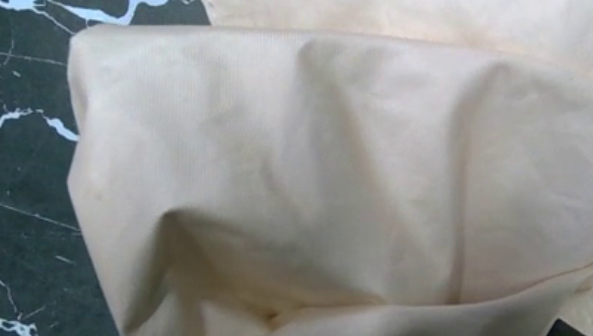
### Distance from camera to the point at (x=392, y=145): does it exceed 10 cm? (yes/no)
no

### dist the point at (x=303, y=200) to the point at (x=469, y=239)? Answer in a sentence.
Going straight from the point at (x=303, y=200) to the point at (x=469, y=239) covers 2.3 cm.

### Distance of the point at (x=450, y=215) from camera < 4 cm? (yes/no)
no

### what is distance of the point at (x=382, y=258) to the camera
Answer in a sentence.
From where the picture was taken, the point at (x=382, y=258) is about 8.3 cm away.

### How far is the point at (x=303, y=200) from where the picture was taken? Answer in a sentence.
The camera sees the point at (x=303, y=200) at a depth of 8.2 cm.

